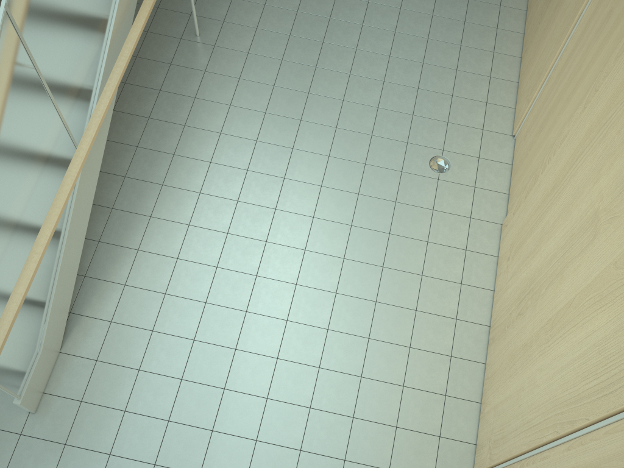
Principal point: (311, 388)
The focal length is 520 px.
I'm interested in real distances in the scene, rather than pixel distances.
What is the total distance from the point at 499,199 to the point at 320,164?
156cm

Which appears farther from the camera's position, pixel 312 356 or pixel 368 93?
pixel 368 93

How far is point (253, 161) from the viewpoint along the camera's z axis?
4446 millimetres

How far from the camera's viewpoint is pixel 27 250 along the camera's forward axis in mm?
3212

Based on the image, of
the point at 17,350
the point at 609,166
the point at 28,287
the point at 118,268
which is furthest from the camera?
the point at 118,268

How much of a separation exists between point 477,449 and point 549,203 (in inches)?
67.3

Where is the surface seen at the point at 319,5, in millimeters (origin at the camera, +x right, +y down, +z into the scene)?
(68, -3750, 5058)

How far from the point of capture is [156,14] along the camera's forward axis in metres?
4.91

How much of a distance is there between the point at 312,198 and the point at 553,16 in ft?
7.96

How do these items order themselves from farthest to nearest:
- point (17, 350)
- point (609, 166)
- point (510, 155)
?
1. point (510, 155)
2. point (17, 350)
3. point (609, 166)

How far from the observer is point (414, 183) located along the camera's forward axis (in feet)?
14.6

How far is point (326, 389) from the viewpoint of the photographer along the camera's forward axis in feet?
12.6

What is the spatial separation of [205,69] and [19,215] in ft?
8.64

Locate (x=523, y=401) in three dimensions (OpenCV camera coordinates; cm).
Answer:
(125, 8, 307)

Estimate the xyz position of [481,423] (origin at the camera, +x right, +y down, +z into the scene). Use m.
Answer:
(1.23, 0.25, 3.75)

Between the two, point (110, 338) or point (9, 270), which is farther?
point (110, 338)

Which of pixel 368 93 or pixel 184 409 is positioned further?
pixel 368 93

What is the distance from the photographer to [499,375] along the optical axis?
3.59 meters

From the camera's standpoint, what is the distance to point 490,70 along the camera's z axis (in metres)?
4.91

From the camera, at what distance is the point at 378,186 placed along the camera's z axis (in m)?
4.43

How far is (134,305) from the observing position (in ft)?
13.0

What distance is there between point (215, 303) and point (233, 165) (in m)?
1.32

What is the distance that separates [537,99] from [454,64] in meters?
1.08
